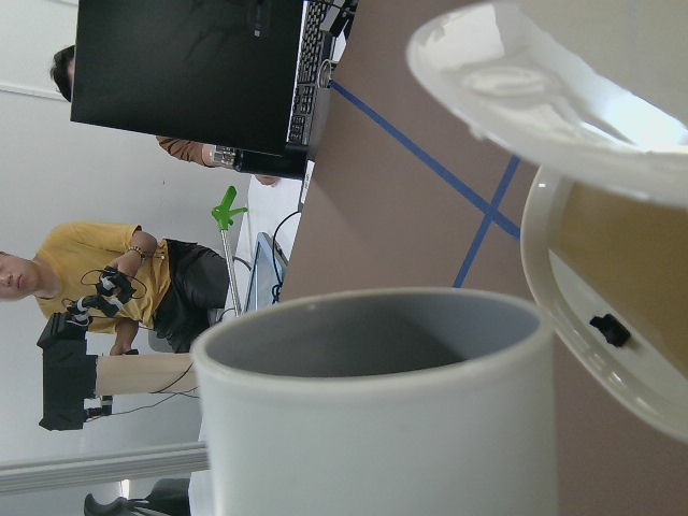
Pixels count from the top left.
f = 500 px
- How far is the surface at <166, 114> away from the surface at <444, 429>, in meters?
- ~0.733 m
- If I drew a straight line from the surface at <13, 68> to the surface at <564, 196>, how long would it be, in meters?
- Around 2.647 m, point to point.
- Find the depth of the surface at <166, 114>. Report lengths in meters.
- I'd estimate 0.730 m.
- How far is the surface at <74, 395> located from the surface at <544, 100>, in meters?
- approx 1.827 m
